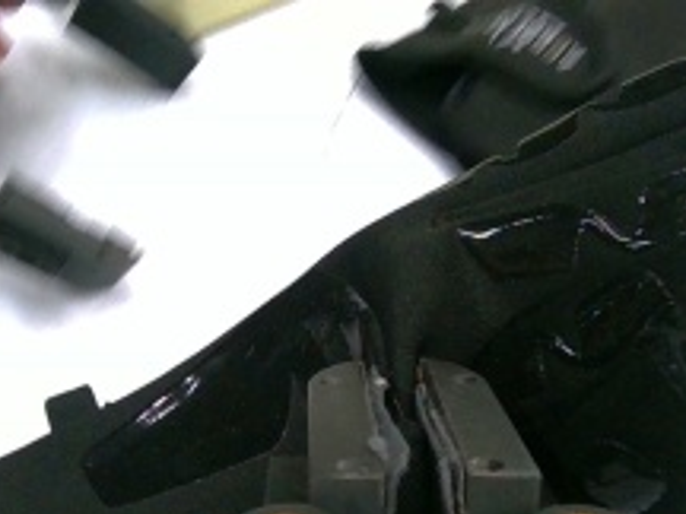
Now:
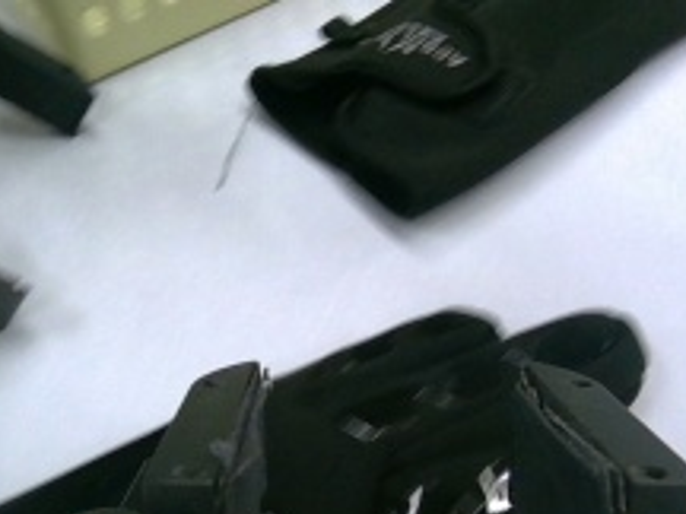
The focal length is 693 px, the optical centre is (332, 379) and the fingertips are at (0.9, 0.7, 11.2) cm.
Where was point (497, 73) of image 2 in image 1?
[611, 74]
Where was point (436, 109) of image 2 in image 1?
[547, 108]
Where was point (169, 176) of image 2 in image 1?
[272, 140]
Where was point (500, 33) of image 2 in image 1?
[620, 30]
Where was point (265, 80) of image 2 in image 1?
[373, 60]
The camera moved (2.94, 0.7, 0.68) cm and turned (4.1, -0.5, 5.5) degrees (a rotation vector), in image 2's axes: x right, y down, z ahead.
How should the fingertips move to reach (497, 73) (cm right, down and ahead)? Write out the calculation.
In image 1: (611, 74)
Lens distortion: small
Corrected for the turn = (611, 74) rotated by (-4.1, 0.5, -5.5) degrees = (582, 106)
Parallax in x = 582 − 497 = 85 px
Pixels from centre = 582 − 332 = 250 px
Depth = (focal length × move right − pixels from centre × move ahead) / parallax = (693 × 2.94 − 250 × 0.68) / 85 = (2037.42 − 170) / 85 = 1867.42 / 85 = 22.0 cm
Right of the camera = (x − centre x) × depth / focal length = (497 − 332) × 22.0 / 693 = 5.2 cm
Down from the camera = (y − centre y) × depth / focal length = (73 − 379) × 22.0 / 693 = -9.7 cm
Offset = (right, down, depth) − fingertips = (5.2, -9.7, 22.0) − (0.9, 0.7, 11.2) = (4.3, -10.4, 10.8) cm
Is that point where the fingertips would close? no
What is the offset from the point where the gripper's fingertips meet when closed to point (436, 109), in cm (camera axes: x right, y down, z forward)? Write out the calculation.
In image 1: (547, 108)
Lens distortion: small
Corrected for the turn = (547, 108) rotated by (-4.1, 0.5, -5.5) degrees = (524, 144)
Parallax in x = 524 − 436 = 88 px
Pixels from centre = 524 − 332 = 192 px
Depth = (focal length × move right − pixels from centre × move ahead) / parallax = (693 × 2.94 − 192 × 0.68) / 88 = (2037.42 − 130.56) / 88 = 1906.86 / 88 = 21.7 cm
Right of the camera = (x − centre x) × depth / focal length = (436 − 332) × 21.7 / 693 = 3.3 cm
Down from the camera = (y − centre y) × depth / focal length = (109 − 379) × 21.7 / 693 = -8.5 cm
Offset = (right, down, depth) − fingertips = (3.3, -8.5, 21.7) − (0.9, 0.7, 11.2) = (2.4, -9.2, 10.5) cm
Is that point where the fingertips would close? no
